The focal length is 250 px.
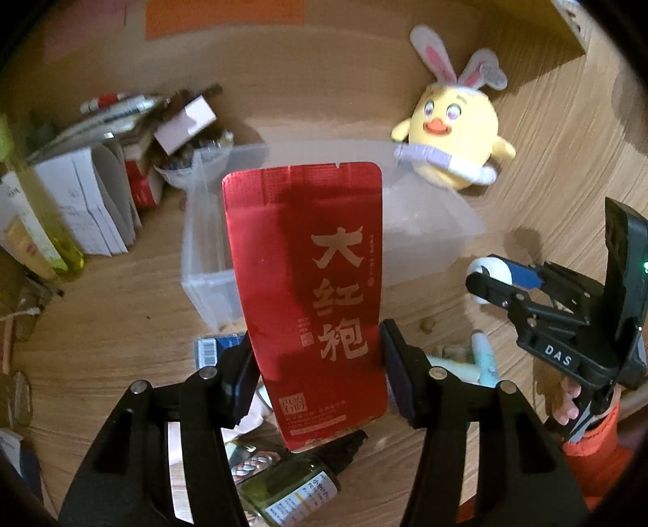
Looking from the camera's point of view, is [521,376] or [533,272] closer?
[533,272]

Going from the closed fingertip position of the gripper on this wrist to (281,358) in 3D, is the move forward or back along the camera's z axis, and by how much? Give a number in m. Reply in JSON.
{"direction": "back", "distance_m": 0.046}

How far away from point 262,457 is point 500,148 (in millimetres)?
431

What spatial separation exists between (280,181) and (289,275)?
0.030 meters

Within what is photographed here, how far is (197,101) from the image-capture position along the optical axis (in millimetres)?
210

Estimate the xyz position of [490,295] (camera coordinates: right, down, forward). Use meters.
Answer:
(0.126, 0.025, 0.157)

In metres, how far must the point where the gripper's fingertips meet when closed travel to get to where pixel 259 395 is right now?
0.073

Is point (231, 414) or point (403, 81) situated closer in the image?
point (231, 414)

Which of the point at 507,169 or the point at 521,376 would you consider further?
the point at 507,169

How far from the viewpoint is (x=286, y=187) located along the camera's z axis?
72 mm

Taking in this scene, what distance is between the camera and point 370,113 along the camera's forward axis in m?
0.364

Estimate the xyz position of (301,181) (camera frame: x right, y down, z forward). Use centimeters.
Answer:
(-0.7, -2.5, 7.3)

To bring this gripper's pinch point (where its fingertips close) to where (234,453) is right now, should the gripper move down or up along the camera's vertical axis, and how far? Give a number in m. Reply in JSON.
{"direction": "down", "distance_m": 0.084}

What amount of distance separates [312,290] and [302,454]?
113 millimetres

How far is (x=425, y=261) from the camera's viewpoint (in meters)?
0.219

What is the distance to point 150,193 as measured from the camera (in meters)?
0.234

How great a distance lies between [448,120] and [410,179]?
117 millimetres

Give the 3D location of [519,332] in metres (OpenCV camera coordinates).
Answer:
(0.124, 0.044, 0.117)

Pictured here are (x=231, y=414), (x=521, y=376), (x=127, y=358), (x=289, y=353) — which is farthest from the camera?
(x=521, y=376)

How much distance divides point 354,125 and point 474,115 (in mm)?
200

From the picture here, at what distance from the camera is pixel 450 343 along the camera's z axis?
0.686 ft

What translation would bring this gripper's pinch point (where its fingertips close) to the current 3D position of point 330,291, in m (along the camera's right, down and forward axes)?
(0.002, -0.025, -0.045)

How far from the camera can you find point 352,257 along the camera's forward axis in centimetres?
8.5

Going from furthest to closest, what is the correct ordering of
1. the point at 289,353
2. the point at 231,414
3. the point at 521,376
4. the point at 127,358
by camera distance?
the point at 521,376 > the point at 127,358 > the point at 289,353 > the point at 231,414

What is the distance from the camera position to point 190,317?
192 mm

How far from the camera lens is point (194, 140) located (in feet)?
0.811

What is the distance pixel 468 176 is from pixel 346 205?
299mm
